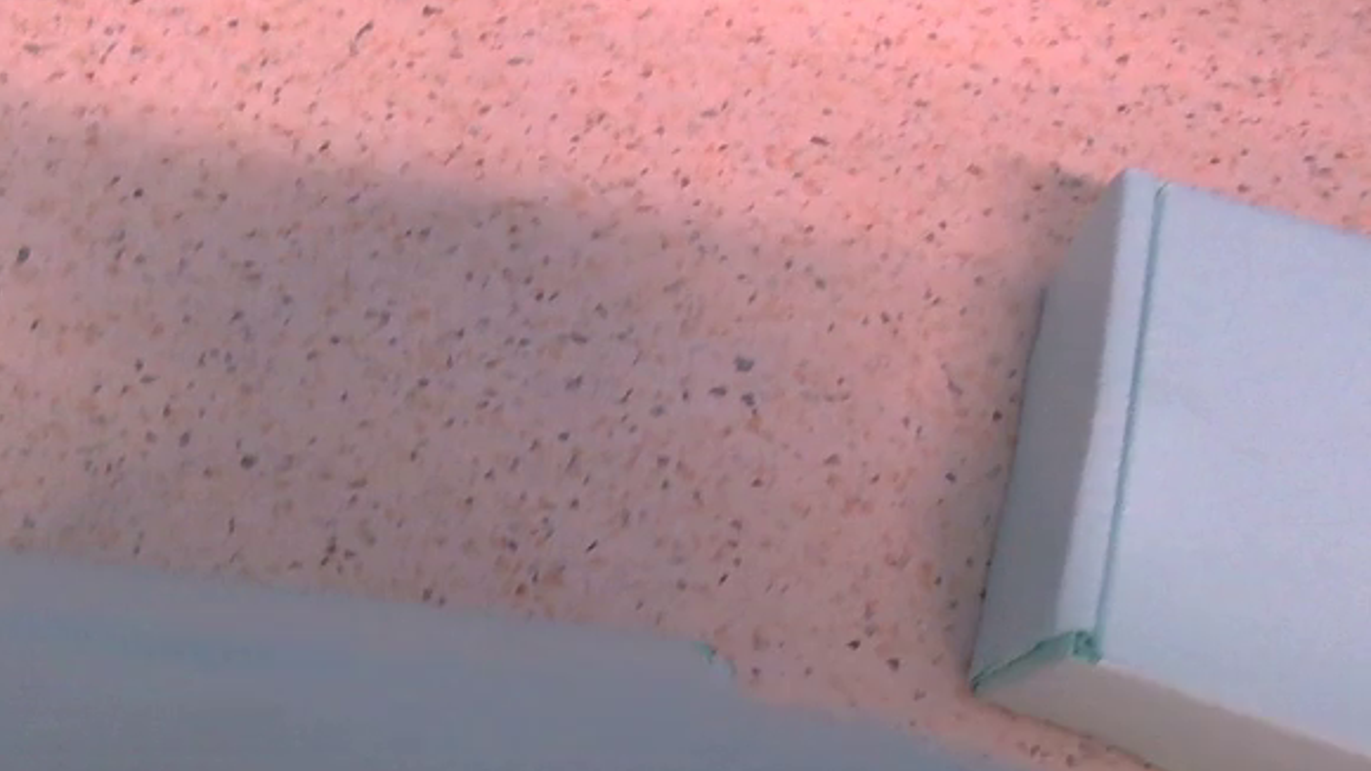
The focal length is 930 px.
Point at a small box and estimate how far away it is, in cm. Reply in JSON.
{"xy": [1178, 608], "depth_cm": 14.6}
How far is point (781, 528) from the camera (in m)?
0.194
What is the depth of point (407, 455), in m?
0.198
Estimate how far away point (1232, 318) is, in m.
0.168
